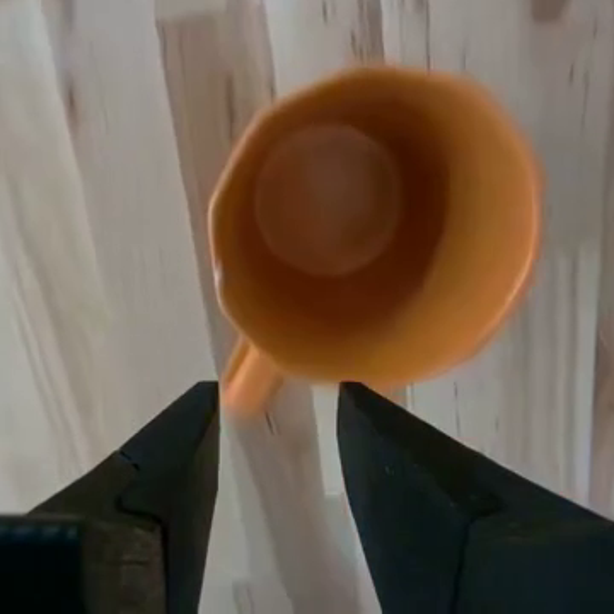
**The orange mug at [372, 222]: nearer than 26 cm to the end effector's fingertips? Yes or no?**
Yes

